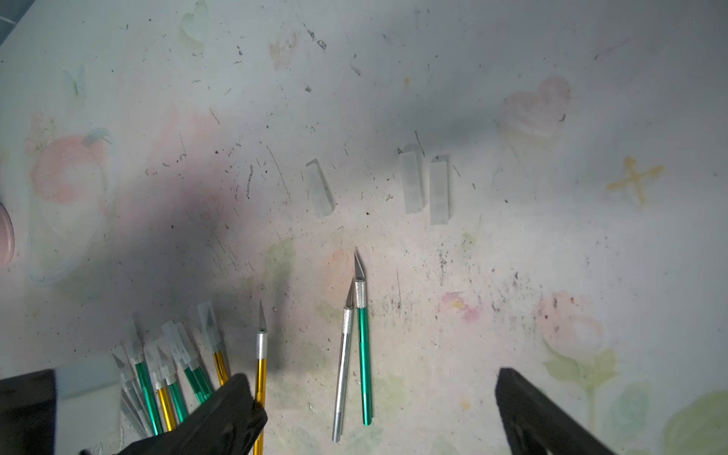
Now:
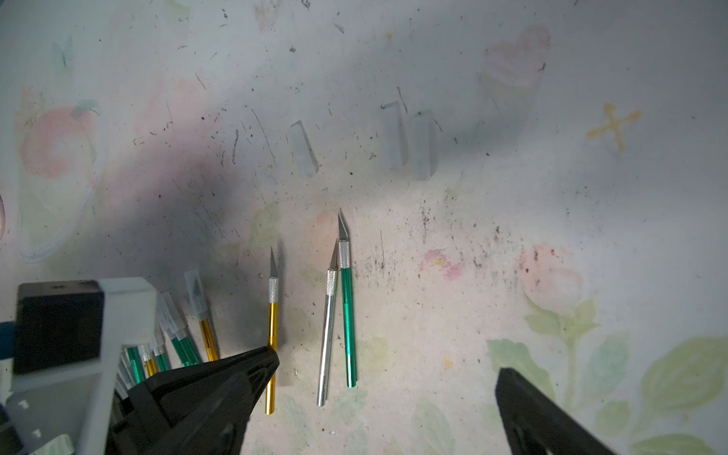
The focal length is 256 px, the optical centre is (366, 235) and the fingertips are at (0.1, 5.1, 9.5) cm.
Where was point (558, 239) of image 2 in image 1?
[577, 287]
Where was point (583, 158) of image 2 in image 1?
[603, 209]
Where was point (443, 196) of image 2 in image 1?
[460, 240]
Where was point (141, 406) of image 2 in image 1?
out of view
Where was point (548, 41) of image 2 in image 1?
[568, 93]
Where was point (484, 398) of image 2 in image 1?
[502, 441]
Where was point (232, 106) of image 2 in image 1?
[247, 141]
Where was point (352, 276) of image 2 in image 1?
[368, 315]
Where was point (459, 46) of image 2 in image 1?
[478, 93]
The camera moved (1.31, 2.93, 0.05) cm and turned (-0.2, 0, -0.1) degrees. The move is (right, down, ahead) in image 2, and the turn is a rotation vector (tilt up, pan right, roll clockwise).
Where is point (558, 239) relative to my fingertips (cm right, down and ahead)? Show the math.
Same point in image 1: (577, 287)
Lens distortion: small
With the camera's turn undone = (577, 287) rotated by (0.2, 0, 0.1) degrees = (577, 286)
Parallax in y = 286 - 239 = 47 px
Pixels from centre = 286 - 235 = 51 px
Depth = (focal length * move down - pixels from centre * move ahead) / parallax = (256 * 2.93 - 51 * 0.05) / 47 = (750.08 - 2.55) / 47 = 747.53 / 47 = 15.9 cm
Right of the camera = (x - centre x) * depth / focal length = (558 - 366) * 15.9 / 256 = 11.9 cm
Down from the camera = (y - centre y) * depth / focal length = (239 - 235) * 15.9 / 256 = 0.2 cm
From the fingertips = (right, down, depth) - fingertips = (11.9, 0.2, 15.9) - (0.1, 5.1, 9.5) = (11.8, -4.9, 6.4) cm
Between the fingers? no
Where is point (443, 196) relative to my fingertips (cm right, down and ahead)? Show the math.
Same point in image 1: (460, 240)
Lens distortion: small, but non-square pixels can throw off triangulation
Depth ~ 18.5 cm
Right of the camera ~ 5.5 cm
Down from the camera ~ -2.6 cm
From the fingertips = (right, down, depth) - fingertips = (5.5, -2.6, 18.5) - (0.1, 5.1, 9.5) = (5.4, -7.7, 9.0) cm
Between the fingers? no
